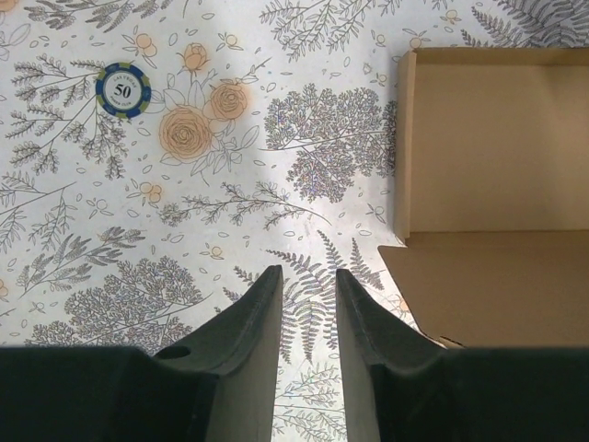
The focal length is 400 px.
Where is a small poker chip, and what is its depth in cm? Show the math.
Location: (123, 91)
Endpoints: (96, 90), (151, 90)
Size in pixels = 151 − 96 = 55 px
True size ≈ 4.0 cm
Distance = focal length × true size ÷ size in pixels = 400 × 4.0 ÷ 55 = 29.1 cm
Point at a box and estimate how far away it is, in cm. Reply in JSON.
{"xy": [543, 133], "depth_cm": 31.0}
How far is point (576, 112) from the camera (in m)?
0.31
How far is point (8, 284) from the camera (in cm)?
30.9
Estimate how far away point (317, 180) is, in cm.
30.8
